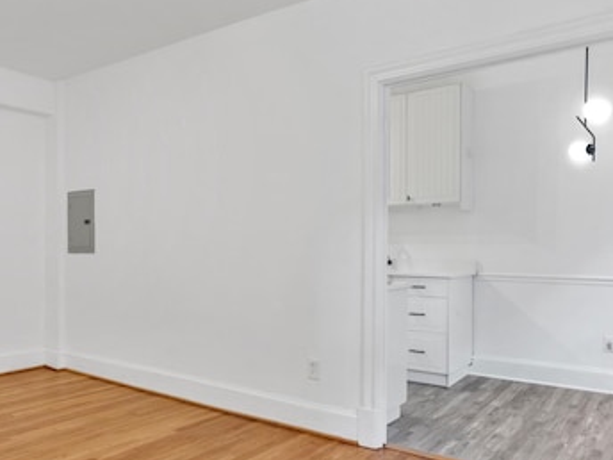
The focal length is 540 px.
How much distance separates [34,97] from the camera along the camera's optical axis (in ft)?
15.6

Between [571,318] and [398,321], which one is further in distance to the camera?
[571,318]

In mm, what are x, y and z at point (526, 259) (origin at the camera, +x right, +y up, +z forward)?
(1853, -259, 5100)

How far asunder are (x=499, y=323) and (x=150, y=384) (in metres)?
3.11

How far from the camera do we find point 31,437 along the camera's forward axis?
303 centimetres

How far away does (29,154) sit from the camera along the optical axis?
483 centimetres

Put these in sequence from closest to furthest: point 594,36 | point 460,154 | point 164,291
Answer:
point 594,36 < point 164,291 < point 460,154

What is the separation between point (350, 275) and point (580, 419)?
1.92 meters

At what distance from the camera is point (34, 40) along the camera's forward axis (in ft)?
12.8

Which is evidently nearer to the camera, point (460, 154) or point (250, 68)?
point (250, 68)

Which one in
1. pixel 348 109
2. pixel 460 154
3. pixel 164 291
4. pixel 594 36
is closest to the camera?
pixel 594 36

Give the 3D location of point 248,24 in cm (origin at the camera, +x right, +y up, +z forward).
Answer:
(-42, 143, 377)

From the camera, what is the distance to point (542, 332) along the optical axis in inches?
196

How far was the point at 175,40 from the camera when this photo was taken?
4.08m

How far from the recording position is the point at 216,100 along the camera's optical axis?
3.92m

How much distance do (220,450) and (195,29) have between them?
2.87 metres

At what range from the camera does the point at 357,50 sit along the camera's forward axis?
3336 mm

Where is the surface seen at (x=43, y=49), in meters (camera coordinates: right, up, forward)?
(-2.12, 1.46, 4.10)

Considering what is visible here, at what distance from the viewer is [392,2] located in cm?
323

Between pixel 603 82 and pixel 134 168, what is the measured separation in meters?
3.86

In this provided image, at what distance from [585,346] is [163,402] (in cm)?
341

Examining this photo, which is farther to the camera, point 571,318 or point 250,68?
point 571,318

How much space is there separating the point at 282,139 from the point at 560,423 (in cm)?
258
